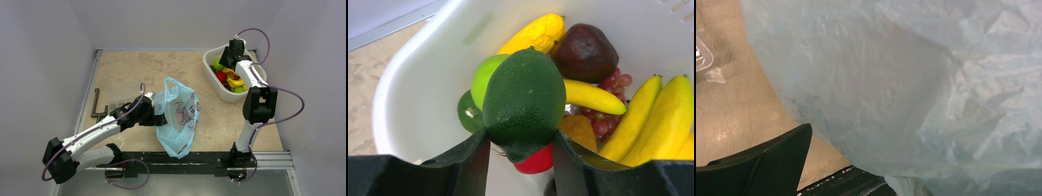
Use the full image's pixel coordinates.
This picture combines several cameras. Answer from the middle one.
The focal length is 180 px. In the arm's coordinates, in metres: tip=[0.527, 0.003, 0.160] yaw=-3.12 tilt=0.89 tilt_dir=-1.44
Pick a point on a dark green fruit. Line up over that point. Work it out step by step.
Dark green fruit: at (524, 102)
Going straight down, the gripper lands at: (522, 131)
Error right in the picture ≈ 0.006 m
Error up in the picture ≈ 0.022 m
Picture right, in the arm's axes = (cos(yaw), sin(yaw)) = (cos(-3.12), sin(-3.12)) = (-1.000, -0.022)
Picture up, in the arm's axes = (-sin(yaw), cos(yaw)) = (0.022, -1.000)
Move = error right × picture right + error up × picture up = 0.006 × (-1.000, -0.022) + 0.022 × (0.022, -1.000) = (-0.006, -0.022) m
Goal = tip + move = (0.527, 0.003) + (-0.006, -0.022) = (0.521, -0.019) m
Distance to move = √((-0.006)² + (-0.022)²) = 0.023 m
Lined up before the move (within 0.02 m)? 0.023 ≥ 0.02, so no
